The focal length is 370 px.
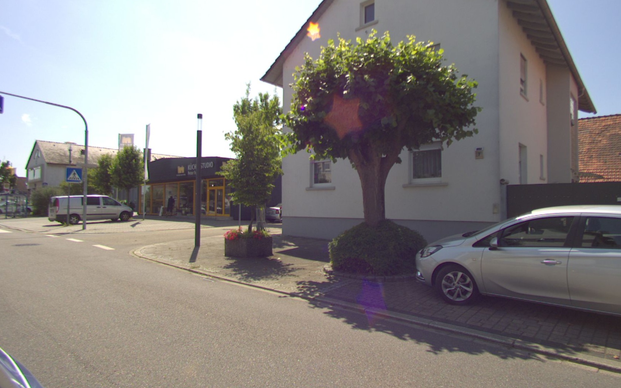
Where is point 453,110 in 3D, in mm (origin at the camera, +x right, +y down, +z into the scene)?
(2809, -1596, 7230)

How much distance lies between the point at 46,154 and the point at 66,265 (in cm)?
6229

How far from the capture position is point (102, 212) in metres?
25.6

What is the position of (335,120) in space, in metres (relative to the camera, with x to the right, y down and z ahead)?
(0.55, -1.55, 7.98)

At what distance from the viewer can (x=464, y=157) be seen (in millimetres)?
10202

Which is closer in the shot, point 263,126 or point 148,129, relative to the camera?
point 263,126

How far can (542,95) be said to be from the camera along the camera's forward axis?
46.8 ft

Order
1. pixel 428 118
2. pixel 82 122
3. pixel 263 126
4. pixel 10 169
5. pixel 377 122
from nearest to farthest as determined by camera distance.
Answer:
pixel 377 122
pixel 428 118
pixel 263 126
pixel 82 122
pixel 10 169

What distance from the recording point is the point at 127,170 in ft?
92.8

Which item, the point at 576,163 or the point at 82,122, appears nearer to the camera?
the point at 576,163

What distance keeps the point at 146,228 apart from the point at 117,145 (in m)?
11.1

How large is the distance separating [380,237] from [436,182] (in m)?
4.04

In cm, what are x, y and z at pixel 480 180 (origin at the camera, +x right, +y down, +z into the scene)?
(457, -36, 992)

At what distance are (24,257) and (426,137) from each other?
11193 millimetres

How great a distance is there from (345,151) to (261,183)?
3.16 meters

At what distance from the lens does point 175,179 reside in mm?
29540

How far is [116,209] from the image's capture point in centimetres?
2632

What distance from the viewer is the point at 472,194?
10.0m

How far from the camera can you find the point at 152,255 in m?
11.1

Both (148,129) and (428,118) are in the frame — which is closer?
(428,118)

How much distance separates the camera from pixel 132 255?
11.6 m

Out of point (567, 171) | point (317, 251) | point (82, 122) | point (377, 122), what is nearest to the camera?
point (377, 122)

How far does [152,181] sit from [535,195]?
2933cm
